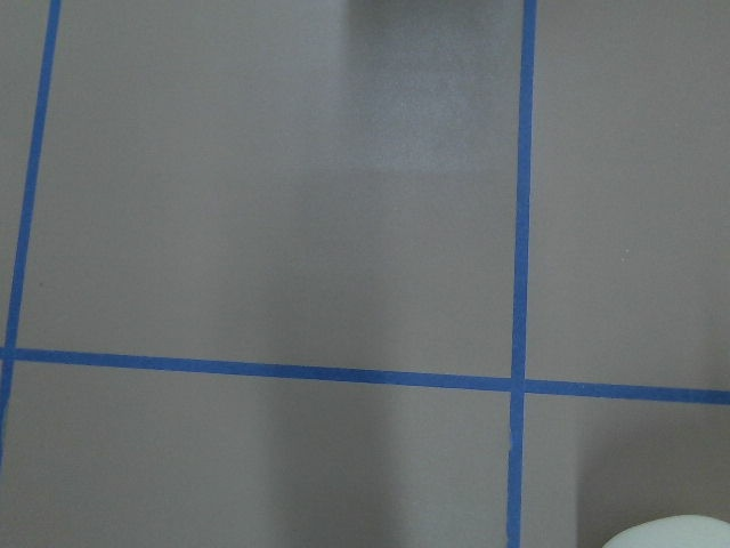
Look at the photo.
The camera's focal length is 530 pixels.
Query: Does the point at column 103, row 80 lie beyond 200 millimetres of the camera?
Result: yes
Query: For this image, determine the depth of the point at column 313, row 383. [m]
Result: Estimated at 0.404 metres.
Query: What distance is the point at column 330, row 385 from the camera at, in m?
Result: Around 0.403 metres.
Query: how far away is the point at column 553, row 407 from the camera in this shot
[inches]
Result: Roughly 15.3 inches from the viewpoint.
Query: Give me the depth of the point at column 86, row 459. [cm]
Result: It's about 41.1 centimetres away.
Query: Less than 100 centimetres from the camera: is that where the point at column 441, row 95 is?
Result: yes
